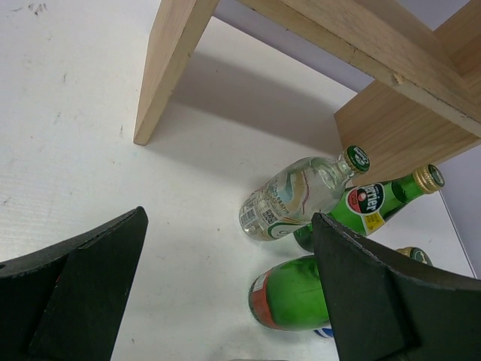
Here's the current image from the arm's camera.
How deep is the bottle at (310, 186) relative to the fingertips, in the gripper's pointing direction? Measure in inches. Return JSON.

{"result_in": 3.8}

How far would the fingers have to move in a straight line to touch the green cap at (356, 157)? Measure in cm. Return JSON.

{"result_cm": 15.7}

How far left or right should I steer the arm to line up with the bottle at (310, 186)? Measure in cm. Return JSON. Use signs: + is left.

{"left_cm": -7.2}

